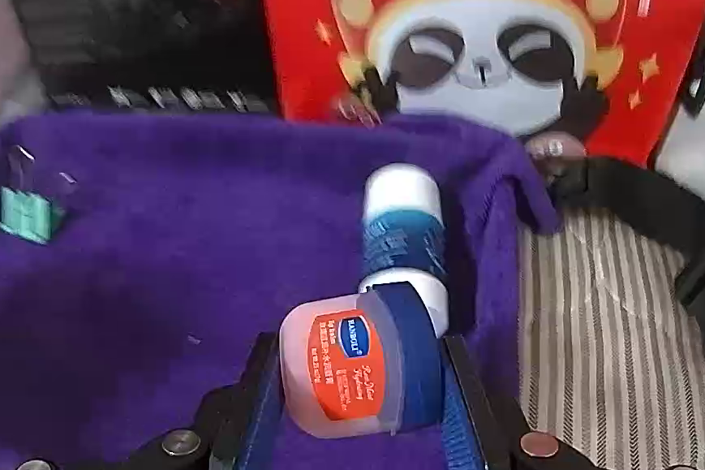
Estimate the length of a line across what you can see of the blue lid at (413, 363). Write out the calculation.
True size ≈ 3.5 cm
Opposite edges: (397, 282), (426, 426)
Size in pixels = √((426 - 397)² + (426 - 282)²) = 147 px
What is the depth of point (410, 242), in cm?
20.4
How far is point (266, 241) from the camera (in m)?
0.252
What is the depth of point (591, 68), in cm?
22.8
